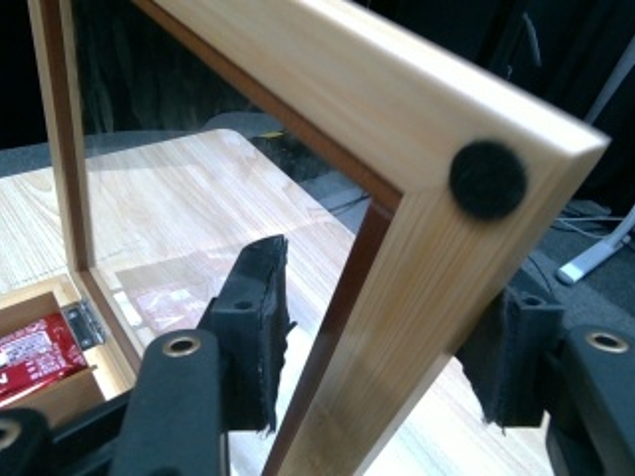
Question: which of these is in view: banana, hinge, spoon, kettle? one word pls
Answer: Hinge

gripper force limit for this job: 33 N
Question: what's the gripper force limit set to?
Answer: The gripper force limit is 33 N.

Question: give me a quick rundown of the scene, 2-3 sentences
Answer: A black two-finger gripper is positioned around the edge of a wood-framed clear panel that stands open on a hinge. At the lower left is a wooden compartment with a shiny red packet in it, all on a light wood-grain table. The background is dark, with some cables and a white leg-like piece on the floor at the right.

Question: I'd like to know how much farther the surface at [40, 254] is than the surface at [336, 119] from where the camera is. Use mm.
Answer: 329 millimetres.

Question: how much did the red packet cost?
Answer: Can't tell the price of the red packet from this photo.

